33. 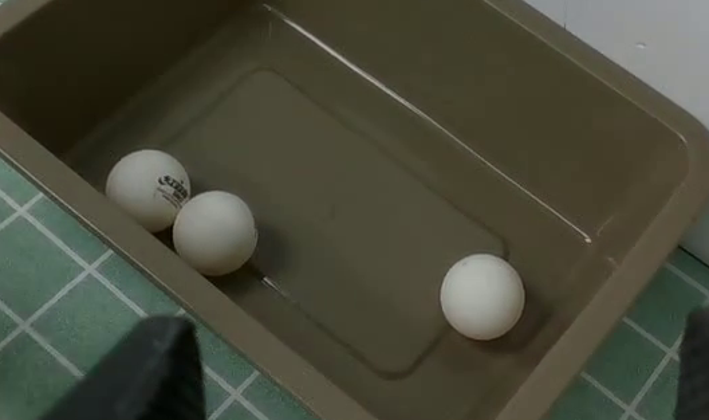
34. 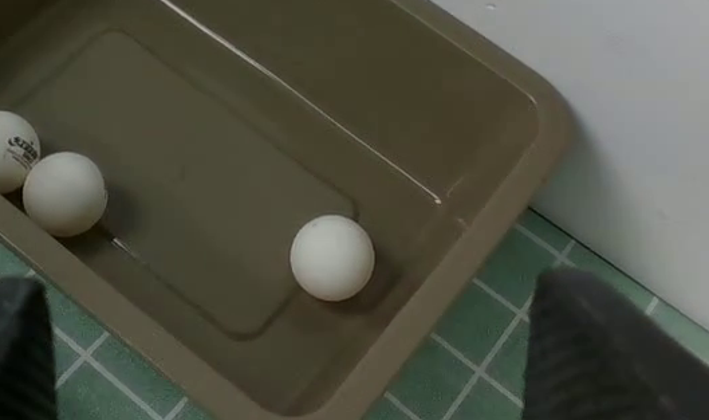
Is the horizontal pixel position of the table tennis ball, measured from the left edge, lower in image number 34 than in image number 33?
Yes.
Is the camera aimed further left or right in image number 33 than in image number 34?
Left.
